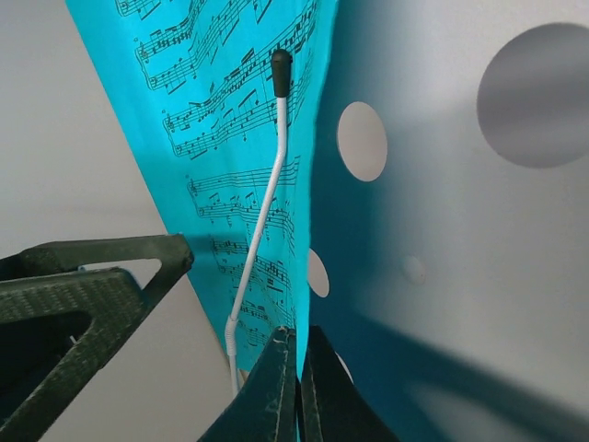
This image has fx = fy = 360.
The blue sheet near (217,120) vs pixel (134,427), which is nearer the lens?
the blue sheet near (217,120)
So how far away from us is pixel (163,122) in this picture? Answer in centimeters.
approximately 19.6 centimeters
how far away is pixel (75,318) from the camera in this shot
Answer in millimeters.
approximately 161 millimeters
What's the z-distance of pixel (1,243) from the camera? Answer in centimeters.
approximately 49.2 centimeters
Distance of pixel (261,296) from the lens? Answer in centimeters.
approximately 17.9 centimeters
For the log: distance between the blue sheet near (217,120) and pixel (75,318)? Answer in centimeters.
approximately 11.1 centimeters
